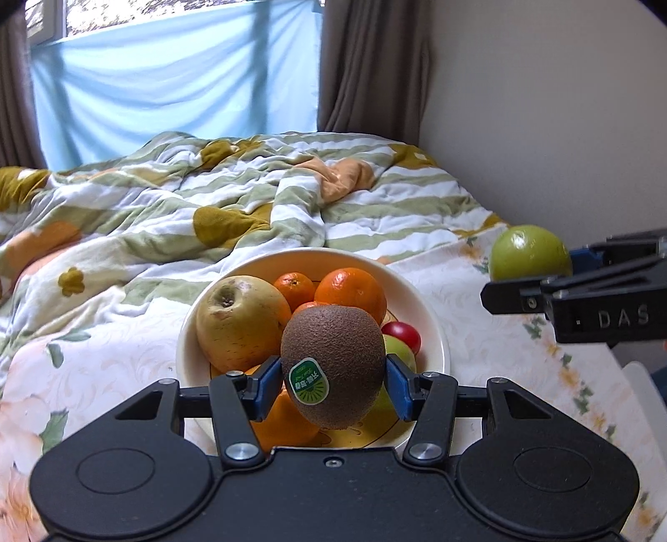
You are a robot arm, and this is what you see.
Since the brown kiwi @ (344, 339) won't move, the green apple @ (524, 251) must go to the left in the image to meet it.
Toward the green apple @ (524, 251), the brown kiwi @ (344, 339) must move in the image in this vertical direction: up.
